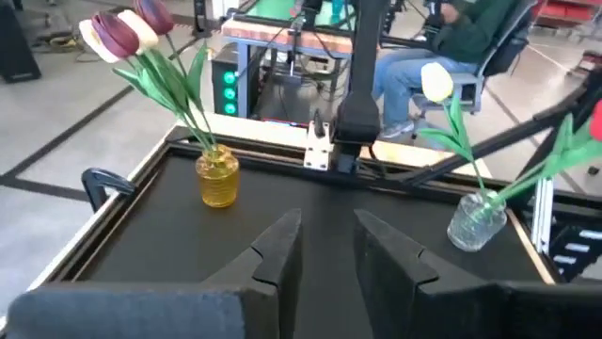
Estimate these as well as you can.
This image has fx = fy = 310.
Suppose a hand presses on the camera-view left side of the dark red tulip at pixel <118, 36> and shoves it sideways; will the dark red tulip at pixel <118, 36> go away from the gripper or toward the gripper? Answer: toward the gripper
Turn this photo 90° to the right: does the leaf at pixel <435, 135> end up above or below the dark red tulip at pixel <118, 36>? Answer: below
